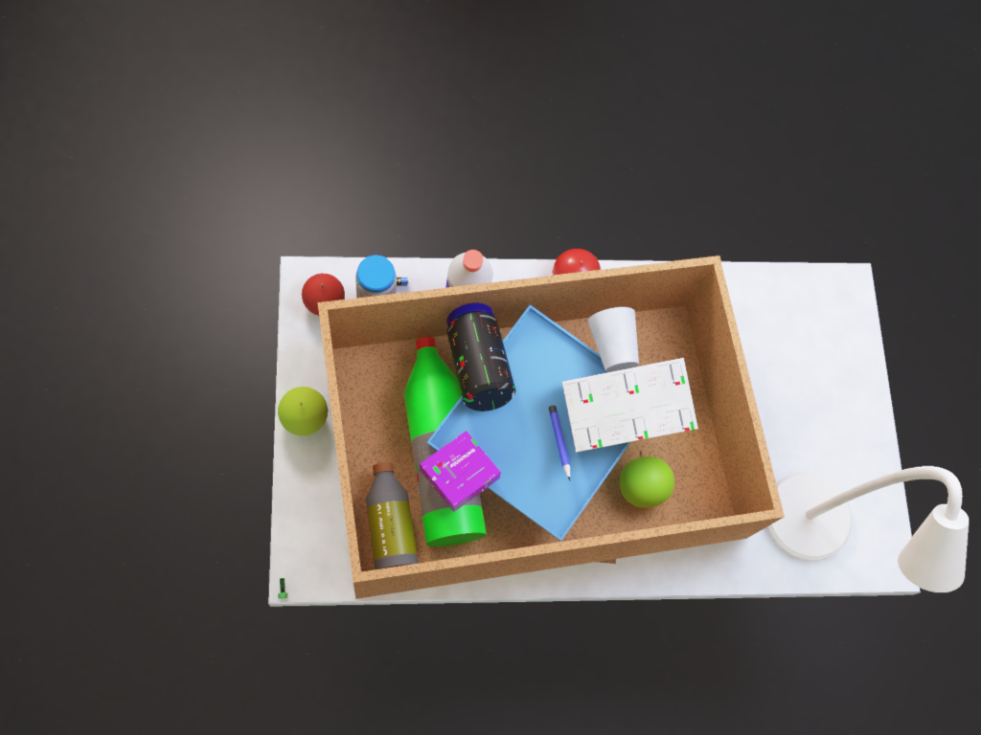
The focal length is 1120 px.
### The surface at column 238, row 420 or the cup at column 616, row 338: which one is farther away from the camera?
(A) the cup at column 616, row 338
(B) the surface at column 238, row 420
B

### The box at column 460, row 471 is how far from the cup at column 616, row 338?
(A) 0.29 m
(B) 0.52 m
A

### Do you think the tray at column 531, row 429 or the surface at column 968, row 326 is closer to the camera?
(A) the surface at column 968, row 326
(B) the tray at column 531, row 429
B

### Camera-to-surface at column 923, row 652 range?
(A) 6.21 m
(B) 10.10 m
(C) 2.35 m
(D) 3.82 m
C

